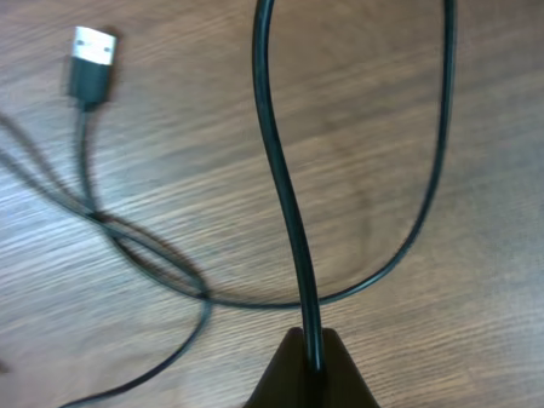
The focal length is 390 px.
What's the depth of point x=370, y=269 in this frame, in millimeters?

Close to 188 mm.

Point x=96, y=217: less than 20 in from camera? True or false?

True

